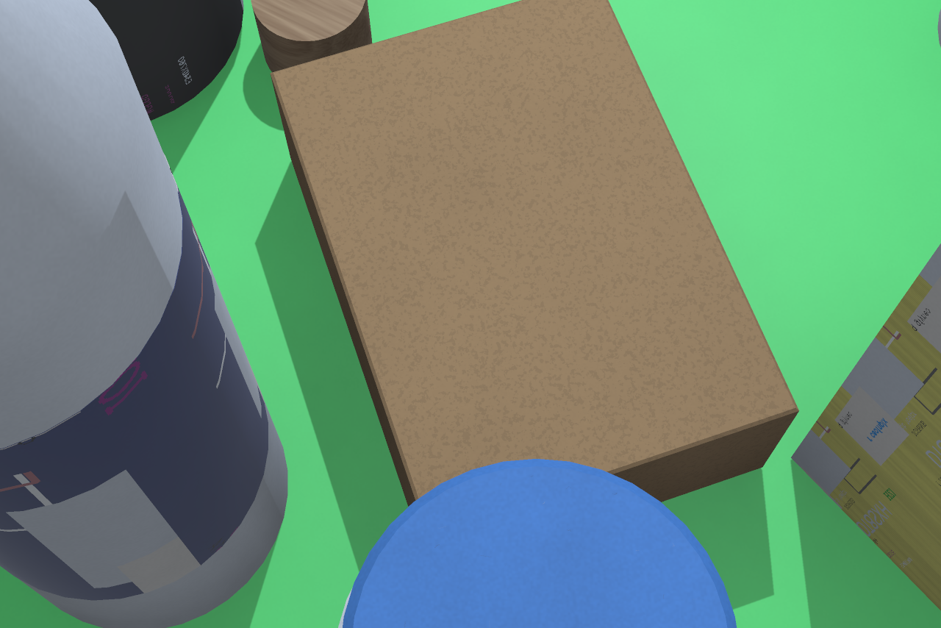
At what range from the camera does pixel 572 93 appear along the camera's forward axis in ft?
1.22

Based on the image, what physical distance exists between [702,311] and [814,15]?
141 mm

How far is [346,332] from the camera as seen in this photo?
396mm

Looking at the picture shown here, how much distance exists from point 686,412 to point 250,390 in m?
0.10

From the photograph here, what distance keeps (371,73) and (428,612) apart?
0.18 metres

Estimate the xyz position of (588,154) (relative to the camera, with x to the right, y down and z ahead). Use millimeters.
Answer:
(31, -42, 363)

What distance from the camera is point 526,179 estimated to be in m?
0.36

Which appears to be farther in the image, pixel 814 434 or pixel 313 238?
pixel 313 238

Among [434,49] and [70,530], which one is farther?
[434,49]

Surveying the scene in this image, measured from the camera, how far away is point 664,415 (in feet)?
1.10

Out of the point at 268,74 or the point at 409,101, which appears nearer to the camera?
the point at 409,101

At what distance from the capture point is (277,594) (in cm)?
36.6

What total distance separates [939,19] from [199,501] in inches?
11.04

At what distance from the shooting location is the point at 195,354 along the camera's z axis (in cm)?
25.8

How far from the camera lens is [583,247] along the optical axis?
13.89 inches

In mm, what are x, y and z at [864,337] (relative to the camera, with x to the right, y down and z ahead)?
(112, 7, 395)

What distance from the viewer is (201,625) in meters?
0.36

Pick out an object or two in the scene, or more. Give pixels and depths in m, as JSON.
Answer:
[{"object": "box", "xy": [528, 255], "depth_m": 0.352}]
